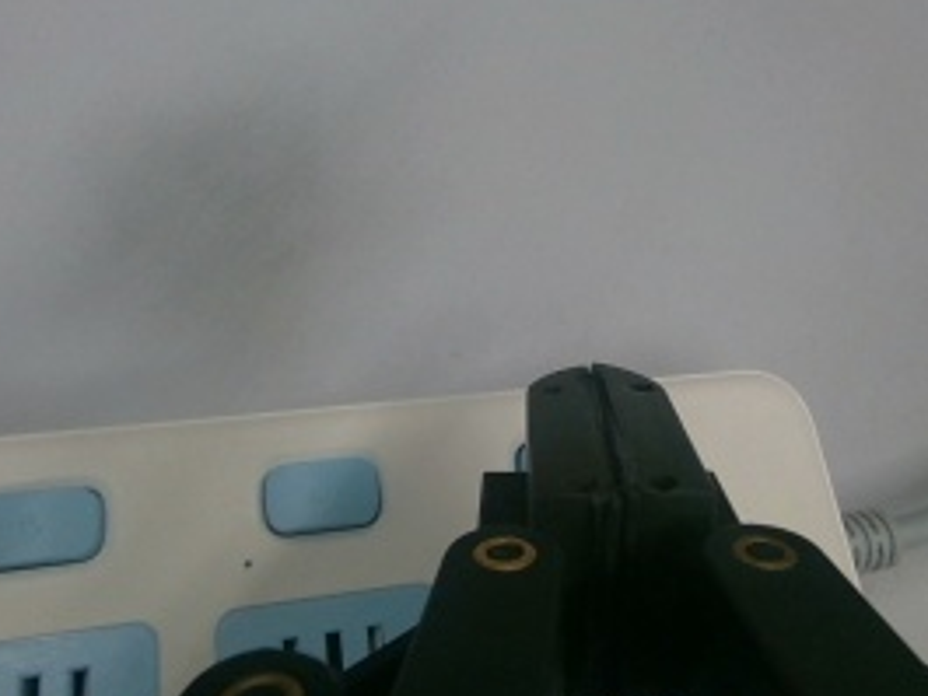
<question>If a grasp were aimed at the exact centre of this view, on which side of the gripper would the power strip be, left or right?</question>
<answer>left</answer>
<question>Which half of the photo should I crop off to keep the blue switch, left or right?</question>
<answer>right</answer>
